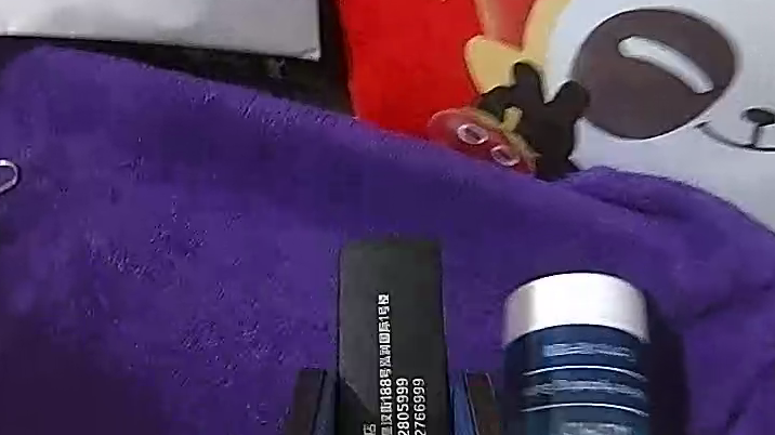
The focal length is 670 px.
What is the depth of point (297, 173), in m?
0.189
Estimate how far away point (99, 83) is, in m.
0.203
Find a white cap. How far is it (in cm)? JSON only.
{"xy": [569, 299], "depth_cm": 14.7}
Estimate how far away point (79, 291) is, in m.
0.191
